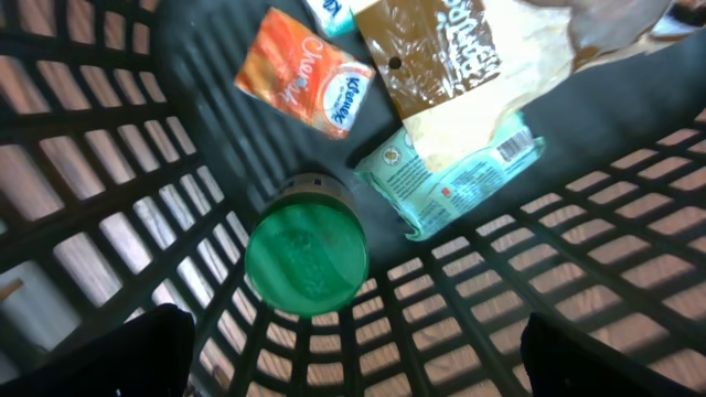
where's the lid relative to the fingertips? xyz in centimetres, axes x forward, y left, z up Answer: [7.5, 2.1, 1.1]
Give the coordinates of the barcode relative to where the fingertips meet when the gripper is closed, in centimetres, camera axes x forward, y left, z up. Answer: [14.0, -10.6, 6.8]
